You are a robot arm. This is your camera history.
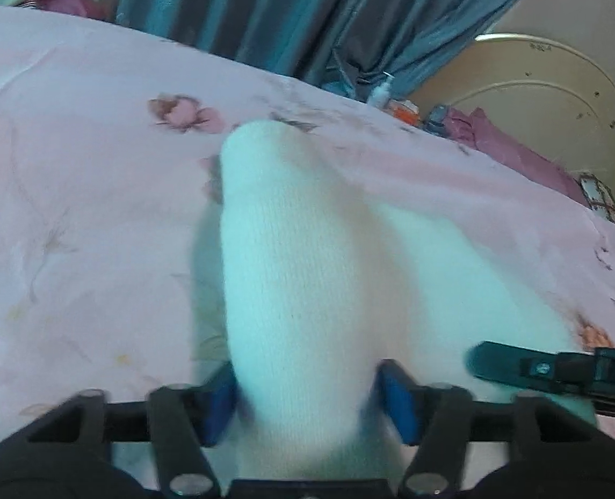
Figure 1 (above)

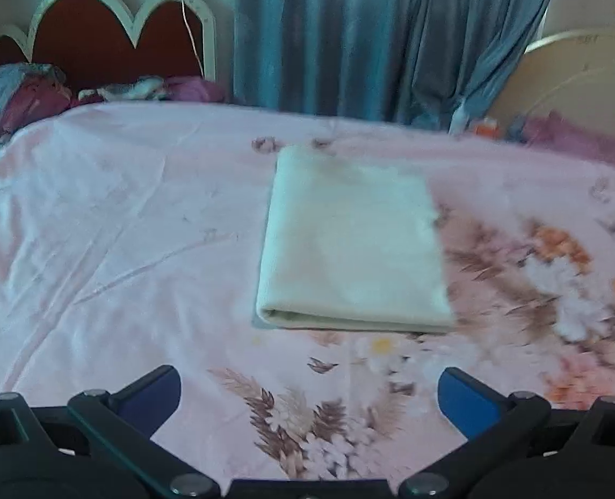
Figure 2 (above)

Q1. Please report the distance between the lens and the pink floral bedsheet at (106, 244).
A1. 404 millimeters

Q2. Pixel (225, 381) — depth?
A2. 302 millimeters

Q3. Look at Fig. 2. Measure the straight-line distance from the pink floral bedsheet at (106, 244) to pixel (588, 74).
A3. 2054 millimeters

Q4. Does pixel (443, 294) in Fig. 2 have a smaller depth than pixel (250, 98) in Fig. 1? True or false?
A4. False

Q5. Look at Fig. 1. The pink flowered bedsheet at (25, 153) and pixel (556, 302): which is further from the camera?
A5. Pixel (556, 302)

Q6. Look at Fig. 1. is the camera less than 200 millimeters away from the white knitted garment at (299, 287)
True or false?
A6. True

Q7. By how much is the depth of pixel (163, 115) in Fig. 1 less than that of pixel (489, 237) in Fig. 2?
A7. 254 millimeters

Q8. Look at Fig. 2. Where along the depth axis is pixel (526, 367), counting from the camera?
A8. 331 millimeters

